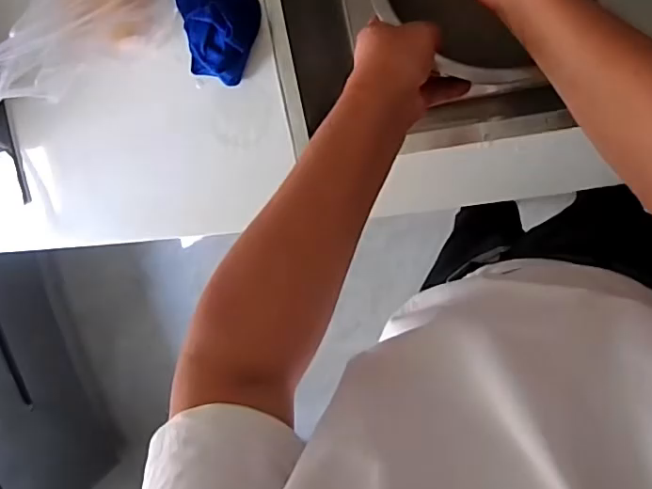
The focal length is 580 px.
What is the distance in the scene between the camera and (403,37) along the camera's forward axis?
1.492 feet

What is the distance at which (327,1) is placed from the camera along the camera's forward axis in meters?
0.857

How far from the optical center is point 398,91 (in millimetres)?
434

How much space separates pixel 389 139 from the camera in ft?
1.444

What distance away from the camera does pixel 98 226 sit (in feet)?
3.040

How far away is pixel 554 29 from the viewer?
385mm

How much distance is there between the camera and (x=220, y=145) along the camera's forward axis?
0.774m
